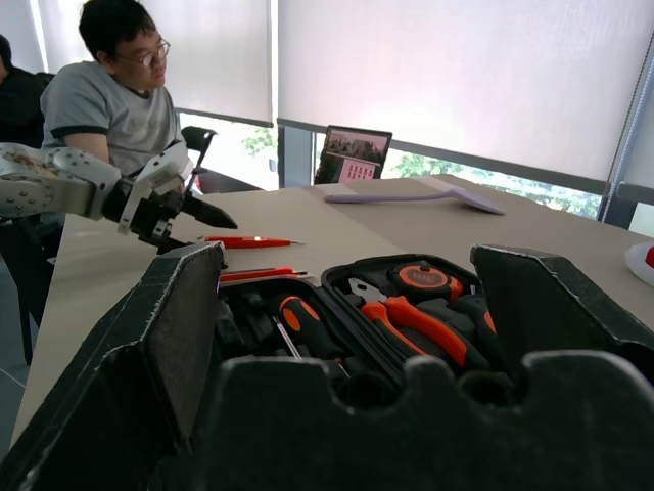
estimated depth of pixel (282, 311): 13.0 inches
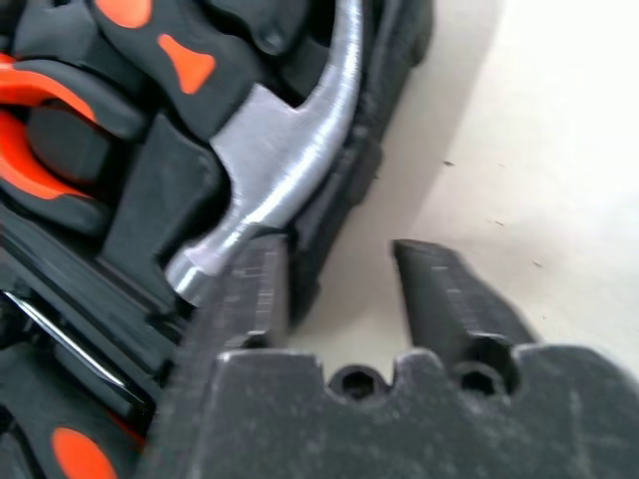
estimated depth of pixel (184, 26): 4.1 inches
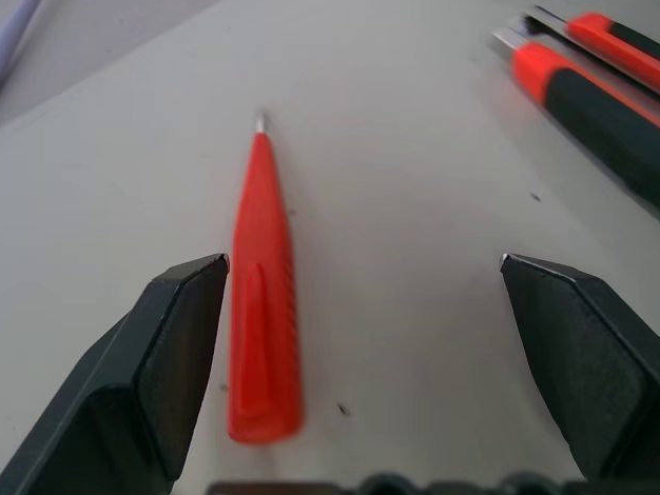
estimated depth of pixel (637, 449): 2.4 inches
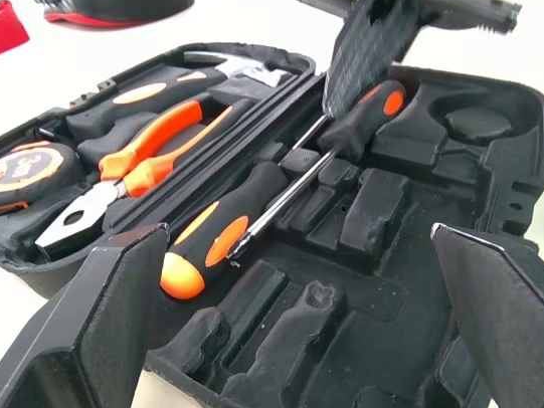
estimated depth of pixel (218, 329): 5.5 inches
